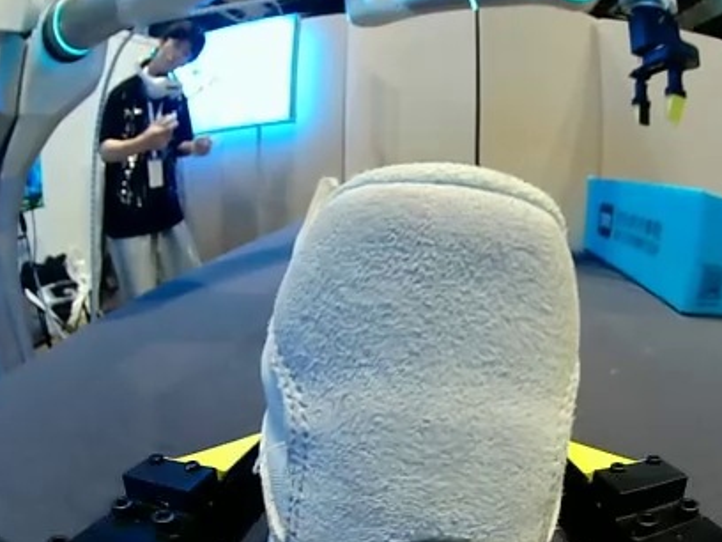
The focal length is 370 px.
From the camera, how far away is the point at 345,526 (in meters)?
0.06

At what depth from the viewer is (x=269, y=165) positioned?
6.587ft

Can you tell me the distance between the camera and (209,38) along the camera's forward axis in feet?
5.79

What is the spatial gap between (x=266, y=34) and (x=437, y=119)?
1103 millimetres

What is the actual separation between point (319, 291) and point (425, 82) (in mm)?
1797

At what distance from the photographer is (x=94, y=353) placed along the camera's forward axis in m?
0.26

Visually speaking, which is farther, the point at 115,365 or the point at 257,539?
the point at 115,365

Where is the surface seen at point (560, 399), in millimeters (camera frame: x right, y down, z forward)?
(38, 24, 61)

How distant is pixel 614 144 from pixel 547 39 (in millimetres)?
633

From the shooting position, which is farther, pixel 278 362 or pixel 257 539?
pixel 257 539

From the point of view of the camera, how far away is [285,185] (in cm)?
203.5

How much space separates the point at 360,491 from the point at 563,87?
1.94m

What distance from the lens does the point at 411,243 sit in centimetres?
6.7

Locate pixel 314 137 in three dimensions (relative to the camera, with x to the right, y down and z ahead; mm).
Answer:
(-272, -743, 1973)

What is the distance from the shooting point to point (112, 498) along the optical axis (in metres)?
0.12

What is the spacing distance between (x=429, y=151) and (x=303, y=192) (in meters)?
0.75

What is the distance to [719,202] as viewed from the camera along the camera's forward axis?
255 millimetres

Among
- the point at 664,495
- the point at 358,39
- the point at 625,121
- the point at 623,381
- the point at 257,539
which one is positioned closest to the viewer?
the point at 664,495

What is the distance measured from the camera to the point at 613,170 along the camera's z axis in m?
1.54

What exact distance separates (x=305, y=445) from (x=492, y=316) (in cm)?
4.2

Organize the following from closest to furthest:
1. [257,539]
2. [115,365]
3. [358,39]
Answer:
1. [257,539]
2. [115,365]
3. [358,39]

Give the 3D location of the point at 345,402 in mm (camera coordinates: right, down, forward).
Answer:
(-3, 23, 63)

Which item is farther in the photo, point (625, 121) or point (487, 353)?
point (625, 121)
